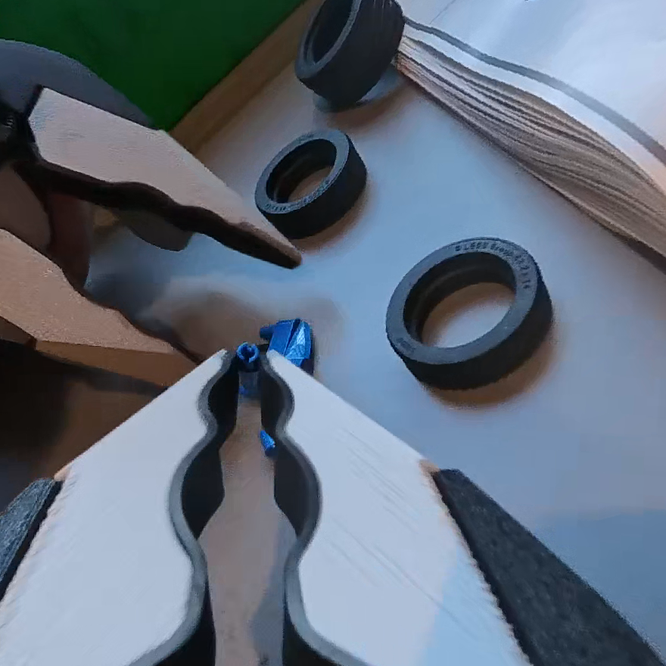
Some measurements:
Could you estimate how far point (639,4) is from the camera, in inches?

6.9 inches.

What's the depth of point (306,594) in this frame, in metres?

0.072 metres.

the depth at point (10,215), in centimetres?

21.1 centimetres.

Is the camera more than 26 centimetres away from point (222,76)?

Yes.

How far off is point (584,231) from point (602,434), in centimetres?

6.3 centimetres.

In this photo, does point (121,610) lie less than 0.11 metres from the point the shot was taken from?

Yes.

